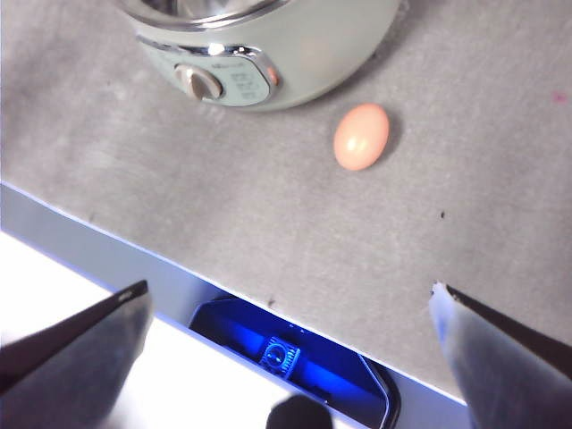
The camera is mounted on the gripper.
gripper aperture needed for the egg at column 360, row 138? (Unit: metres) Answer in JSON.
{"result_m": 0.044}
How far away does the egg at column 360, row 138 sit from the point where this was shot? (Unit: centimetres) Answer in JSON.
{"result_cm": 32.9}
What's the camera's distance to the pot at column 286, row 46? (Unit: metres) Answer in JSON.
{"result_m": 0.291}
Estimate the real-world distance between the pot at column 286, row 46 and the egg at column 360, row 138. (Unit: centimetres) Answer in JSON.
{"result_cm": 9.2}
